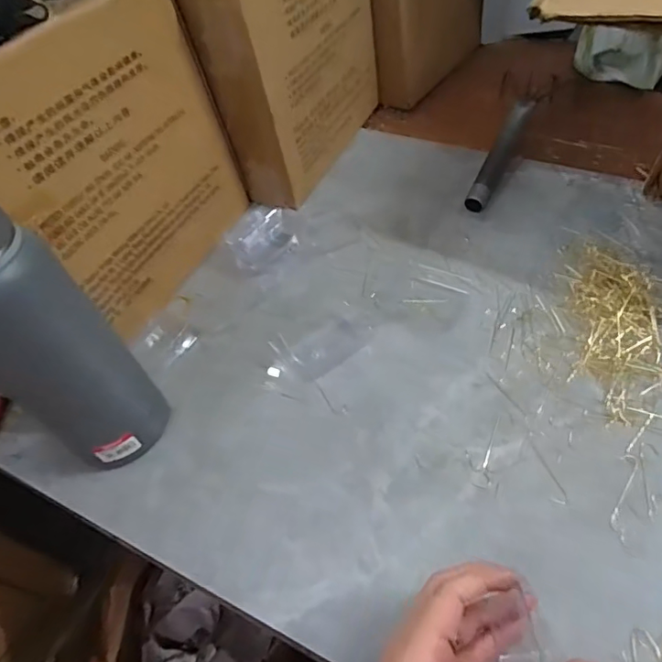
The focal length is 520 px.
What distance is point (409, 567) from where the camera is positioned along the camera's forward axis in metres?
0.383

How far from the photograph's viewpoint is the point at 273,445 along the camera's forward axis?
47.3 cm

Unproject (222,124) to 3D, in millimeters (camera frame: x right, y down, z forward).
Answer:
(-121, -240, 614)

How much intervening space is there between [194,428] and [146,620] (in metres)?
0.346

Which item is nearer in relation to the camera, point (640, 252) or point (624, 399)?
point (624, 399)

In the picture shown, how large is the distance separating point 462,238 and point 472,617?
1.328 feet

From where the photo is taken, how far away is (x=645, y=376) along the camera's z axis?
1.431ft

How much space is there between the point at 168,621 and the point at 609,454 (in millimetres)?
583

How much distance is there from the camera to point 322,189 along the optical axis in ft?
2.275

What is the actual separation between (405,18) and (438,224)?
0.326 m

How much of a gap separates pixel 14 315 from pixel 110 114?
0.223 m

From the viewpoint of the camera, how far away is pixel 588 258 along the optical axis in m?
0.517

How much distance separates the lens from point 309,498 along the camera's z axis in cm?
43.9

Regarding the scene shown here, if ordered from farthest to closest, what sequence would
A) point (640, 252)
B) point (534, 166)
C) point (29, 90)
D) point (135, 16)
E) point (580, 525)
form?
point (534, 166)
point (640, 252)
point (135, 16)
point (29, 90)
point (580, 525)

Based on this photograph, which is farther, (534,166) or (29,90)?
(534,166)

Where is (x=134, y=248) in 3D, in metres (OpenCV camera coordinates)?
(-0.193, -0.085, 0.553)

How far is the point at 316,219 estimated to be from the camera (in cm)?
65.4

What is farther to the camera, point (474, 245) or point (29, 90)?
point (474, 245)

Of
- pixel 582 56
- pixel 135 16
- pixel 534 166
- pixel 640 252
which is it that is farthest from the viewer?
pixel 582 56

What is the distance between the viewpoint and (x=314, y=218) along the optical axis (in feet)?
2.149

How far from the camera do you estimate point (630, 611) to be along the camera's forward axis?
340 millimetres

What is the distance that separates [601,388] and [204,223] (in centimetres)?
46.5

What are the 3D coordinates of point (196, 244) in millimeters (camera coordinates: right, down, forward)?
(-150, -101, 623)
